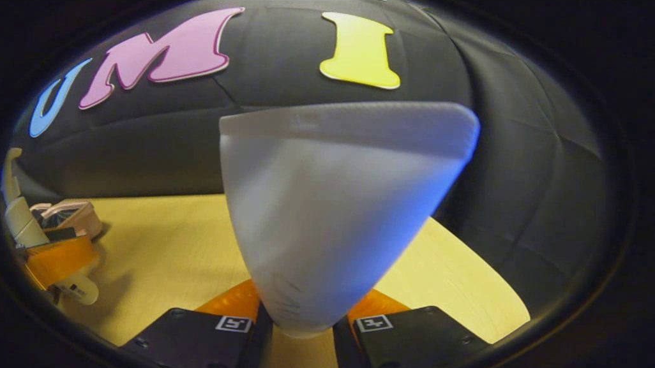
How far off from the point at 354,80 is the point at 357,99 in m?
0.051

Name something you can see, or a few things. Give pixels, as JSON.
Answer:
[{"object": "white tube", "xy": [332, 208]}, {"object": "pump bottle", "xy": [19, 212]}, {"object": "suitcase", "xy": [73, 214]}]

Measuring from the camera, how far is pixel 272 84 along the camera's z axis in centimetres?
29.4

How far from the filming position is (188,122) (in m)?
0.273

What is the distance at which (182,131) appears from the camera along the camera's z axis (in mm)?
278

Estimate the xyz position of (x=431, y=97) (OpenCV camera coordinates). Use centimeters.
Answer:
(28.5, -27.1, 38.8)

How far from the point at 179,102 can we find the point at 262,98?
0.167m

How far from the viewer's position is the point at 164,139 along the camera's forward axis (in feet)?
0.880

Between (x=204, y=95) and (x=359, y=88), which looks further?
(x=359, y=88)

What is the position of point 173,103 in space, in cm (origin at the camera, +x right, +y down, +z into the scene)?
(-27.6, -19.6, 23.6)

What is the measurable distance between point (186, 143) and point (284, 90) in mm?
223

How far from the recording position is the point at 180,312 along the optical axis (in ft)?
0.157

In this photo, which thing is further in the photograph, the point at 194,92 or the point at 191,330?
the point at 194,92

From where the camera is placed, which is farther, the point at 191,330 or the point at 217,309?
the point at 217,309

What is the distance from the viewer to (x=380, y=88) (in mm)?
353

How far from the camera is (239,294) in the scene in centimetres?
9.0

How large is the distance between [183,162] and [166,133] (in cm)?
8.7

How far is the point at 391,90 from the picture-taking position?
14.19 inches
